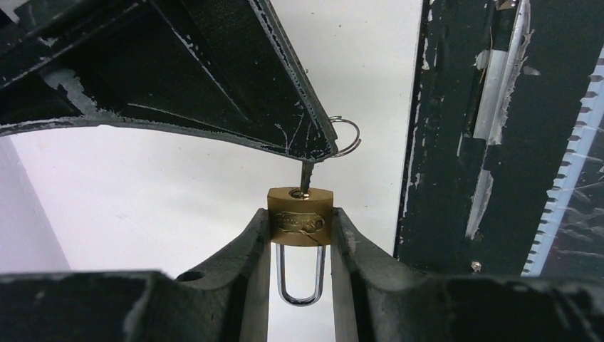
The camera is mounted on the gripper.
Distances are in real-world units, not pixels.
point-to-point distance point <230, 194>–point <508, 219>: 30.9 centimeters
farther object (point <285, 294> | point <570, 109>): point <570, 109>
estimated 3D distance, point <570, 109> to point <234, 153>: 31.7 centimeters
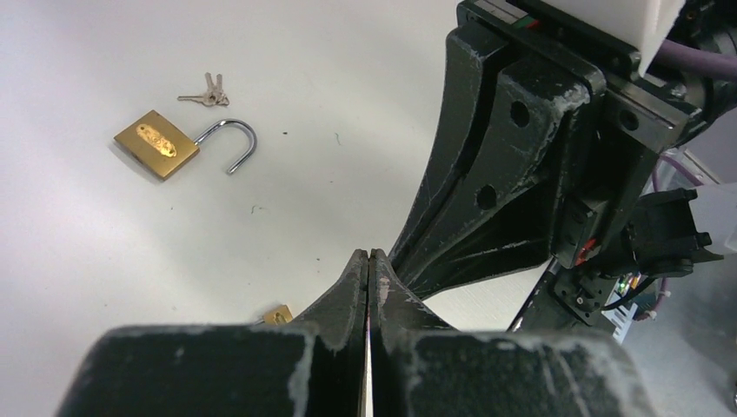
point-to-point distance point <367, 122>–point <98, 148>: 30.0 centimeters
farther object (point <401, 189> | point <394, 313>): point <401, 189>
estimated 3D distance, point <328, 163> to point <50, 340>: 31.1 centimeters
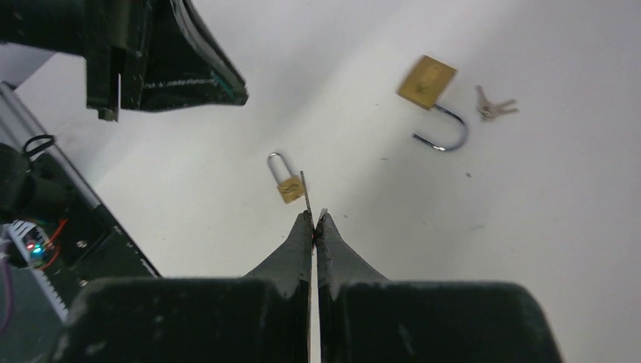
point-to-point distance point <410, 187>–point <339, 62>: 21.7 centimeters
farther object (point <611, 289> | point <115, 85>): point <611, 289>
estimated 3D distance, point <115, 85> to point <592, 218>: 46.7 centimeters
